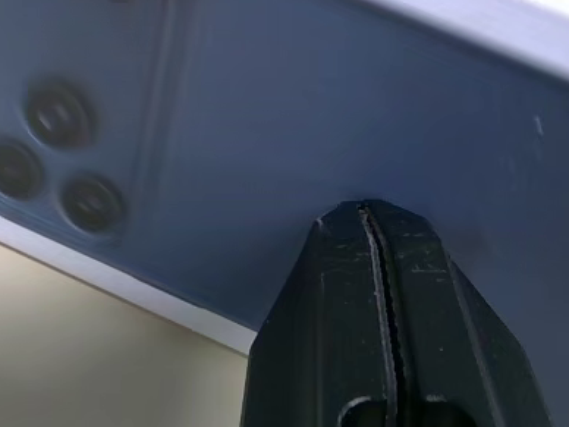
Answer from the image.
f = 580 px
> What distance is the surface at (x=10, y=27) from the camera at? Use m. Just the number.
0.10
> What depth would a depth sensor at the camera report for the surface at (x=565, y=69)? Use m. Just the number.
0.08
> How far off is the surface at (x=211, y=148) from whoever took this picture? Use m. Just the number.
0.10
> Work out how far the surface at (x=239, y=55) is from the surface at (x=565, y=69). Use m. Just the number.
0.05
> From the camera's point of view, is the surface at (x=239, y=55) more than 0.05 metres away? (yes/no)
yes
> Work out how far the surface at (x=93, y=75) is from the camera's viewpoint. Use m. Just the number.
0.10
